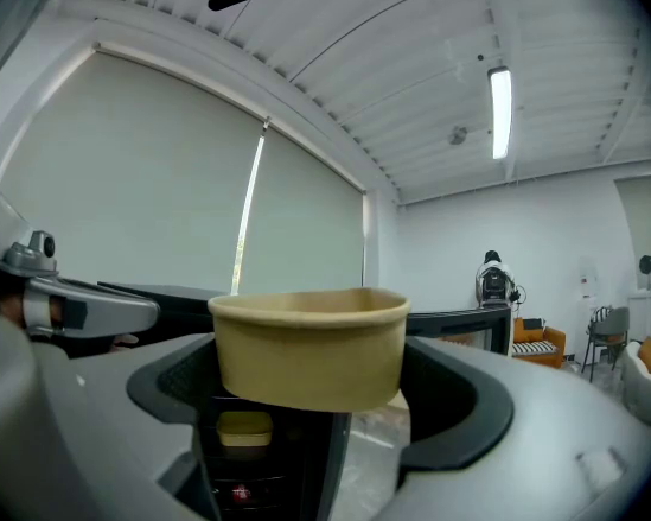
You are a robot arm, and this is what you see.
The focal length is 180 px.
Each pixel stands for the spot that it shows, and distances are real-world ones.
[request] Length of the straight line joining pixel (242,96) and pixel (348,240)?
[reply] around 1.86 m
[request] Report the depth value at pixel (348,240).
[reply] around 2.21 m
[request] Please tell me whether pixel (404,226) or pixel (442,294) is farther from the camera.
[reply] pixel (404,226)
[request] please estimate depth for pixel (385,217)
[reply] around 2.67 m
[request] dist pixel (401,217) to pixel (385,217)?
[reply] around 0.70 m
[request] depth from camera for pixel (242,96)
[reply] around 1.05 m
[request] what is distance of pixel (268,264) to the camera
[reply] around 1.35 m
